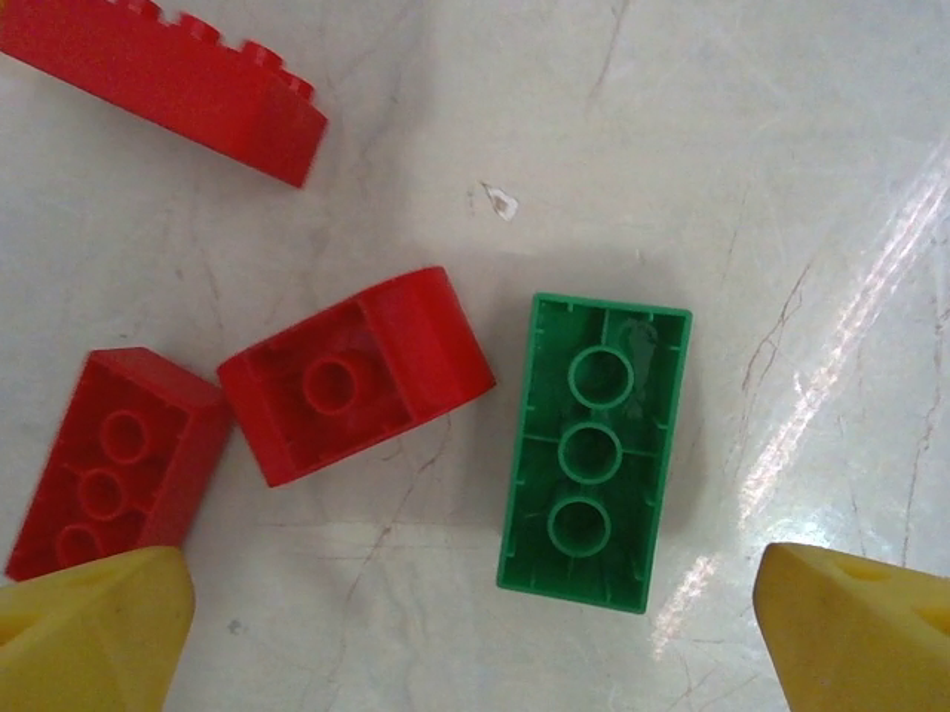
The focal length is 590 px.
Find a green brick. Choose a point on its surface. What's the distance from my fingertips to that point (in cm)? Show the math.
Where the fingertips would meet: at (471, 578), depth ≈ 9.3 cm
Green brick: at (604, 359), depth ≈ 12.7 cm
Forward = object depth − fingertip depth = 12.7 − 9.3 = 3.4 cm
Right of the fingertips ≈ 2.9 cm
Down from the fingertips ≈ -3.5 cm
Distance = √(forward² + right² + down²) = √(3.4² + 2.9² + (-3.5)²) = 5.7 cm
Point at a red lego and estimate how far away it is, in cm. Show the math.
Position in the image: (383, 362)
Opposite edges: (242, 426), (467, 323)
Span in pixels = √((467 − 242)² + (426 − 323)²) = 247 px
Actual span ≈ 5.8 cm
Distance from the camera = focal length × actual span / span in pixels = 590 × 5.8 / 247 = 13.9 cm
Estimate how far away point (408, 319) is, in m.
0.127
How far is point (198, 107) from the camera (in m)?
0.120
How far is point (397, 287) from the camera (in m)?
0.127
